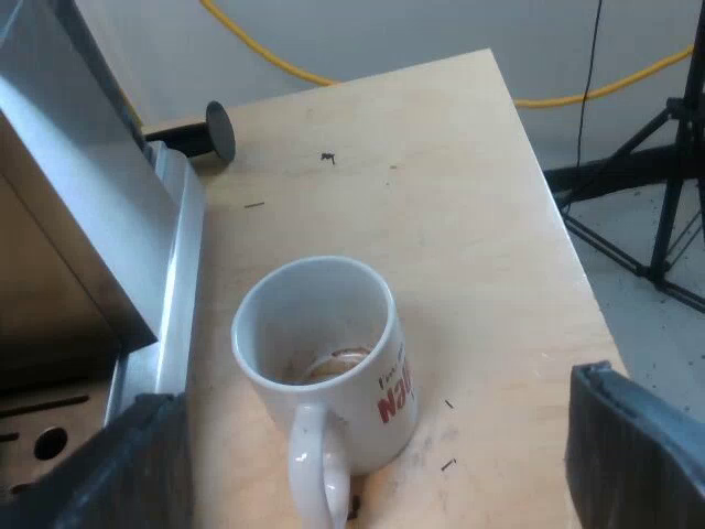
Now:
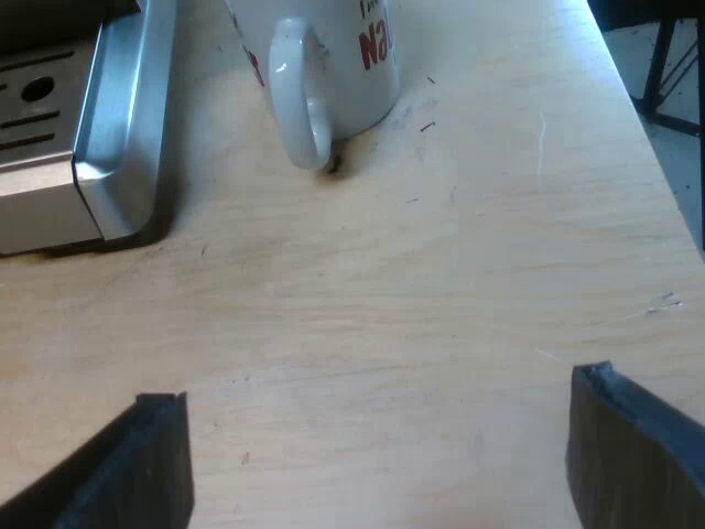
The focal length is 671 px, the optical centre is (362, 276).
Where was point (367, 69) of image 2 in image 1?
[385, 422]
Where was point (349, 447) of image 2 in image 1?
out of view
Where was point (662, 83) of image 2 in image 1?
[669, 249]
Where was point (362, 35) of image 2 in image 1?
[381, 401]
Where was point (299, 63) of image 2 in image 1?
[317, 459]
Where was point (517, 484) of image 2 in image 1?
out of view
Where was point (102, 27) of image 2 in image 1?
[118, 363]
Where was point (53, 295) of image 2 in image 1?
out of view
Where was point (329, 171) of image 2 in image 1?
[348, 517]
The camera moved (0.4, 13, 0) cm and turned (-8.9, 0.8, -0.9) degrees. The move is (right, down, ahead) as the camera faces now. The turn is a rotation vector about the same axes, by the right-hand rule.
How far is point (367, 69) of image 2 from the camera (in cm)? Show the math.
Same point in image 1: (385, 422)
Lens distortion: small
Without the rotation = (385, 422) rotated by (8.9, -0.8, 0.9) degrees = (374, 316)
Disparity in y = 316 - 69 = 247 px
Pixels from centre = 316 - 276 = 40 px
Depth = (focal length · move down - pixels from centre · move ahead) / disparity = (671 · 13 - 40 · 0) / 247 = (8723 - 0) / 247 = 8723 / 247 = 35.3 cm
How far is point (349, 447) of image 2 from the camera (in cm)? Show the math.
Same point in image 1: out of view, so can't triangulate
Depth by eye ≈ 28.8 cm
